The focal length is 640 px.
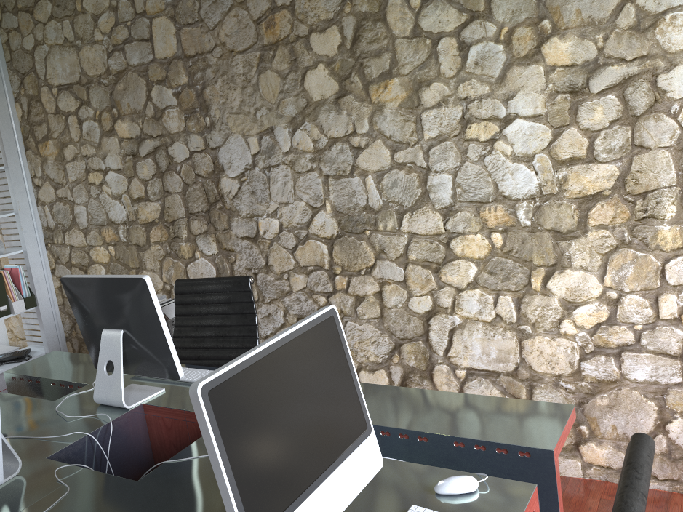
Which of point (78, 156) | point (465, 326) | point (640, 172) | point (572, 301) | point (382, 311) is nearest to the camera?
point (640, 172)

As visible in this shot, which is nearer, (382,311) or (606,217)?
(606,217)

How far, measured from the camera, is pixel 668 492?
2.65 meters

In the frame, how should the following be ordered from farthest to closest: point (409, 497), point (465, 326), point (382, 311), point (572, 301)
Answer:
point (382, 311), point (465, 326), point (572, 301), point (409, 497)

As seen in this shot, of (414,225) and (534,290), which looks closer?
(534,290)

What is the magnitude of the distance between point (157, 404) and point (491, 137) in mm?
1681

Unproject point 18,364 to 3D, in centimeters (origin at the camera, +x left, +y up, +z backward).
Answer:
(215, -72, -434)

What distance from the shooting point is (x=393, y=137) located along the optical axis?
2.89m

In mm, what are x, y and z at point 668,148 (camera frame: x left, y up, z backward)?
(-1196, 393, -2341)

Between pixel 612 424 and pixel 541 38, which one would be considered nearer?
pixel 541 38

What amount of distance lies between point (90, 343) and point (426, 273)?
57.6 inches

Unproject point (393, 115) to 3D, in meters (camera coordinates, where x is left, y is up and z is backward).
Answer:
(-0.23, 0.63, -2.86)

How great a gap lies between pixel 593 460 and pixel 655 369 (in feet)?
1.66

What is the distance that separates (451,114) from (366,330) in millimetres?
1146

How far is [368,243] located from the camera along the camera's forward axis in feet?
10.1

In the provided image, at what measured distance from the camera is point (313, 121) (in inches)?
121

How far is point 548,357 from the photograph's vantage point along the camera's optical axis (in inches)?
109

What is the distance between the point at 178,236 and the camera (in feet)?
12.3

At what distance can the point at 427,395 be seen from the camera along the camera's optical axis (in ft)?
6.98

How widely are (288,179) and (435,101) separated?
2.89 feet

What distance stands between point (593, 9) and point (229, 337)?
2.03m

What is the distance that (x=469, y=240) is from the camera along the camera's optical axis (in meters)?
2.82

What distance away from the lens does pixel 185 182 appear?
3.63 meters
